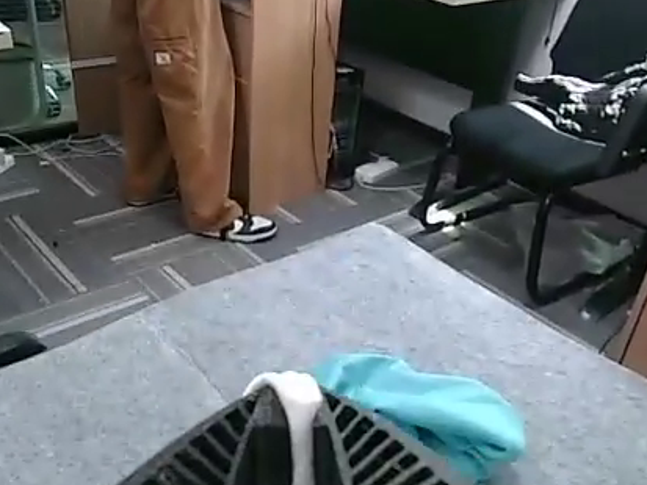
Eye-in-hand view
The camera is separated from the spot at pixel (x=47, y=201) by 7 feet.
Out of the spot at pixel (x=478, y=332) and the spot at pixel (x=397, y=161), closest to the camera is the spot at pixel (x=478, y=332).
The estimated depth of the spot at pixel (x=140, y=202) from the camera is 7 feet.
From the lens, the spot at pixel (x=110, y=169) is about 8 feet away.
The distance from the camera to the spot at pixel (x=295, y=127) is 7 feet.
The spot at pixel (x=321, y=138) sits 8 feet from the camera.
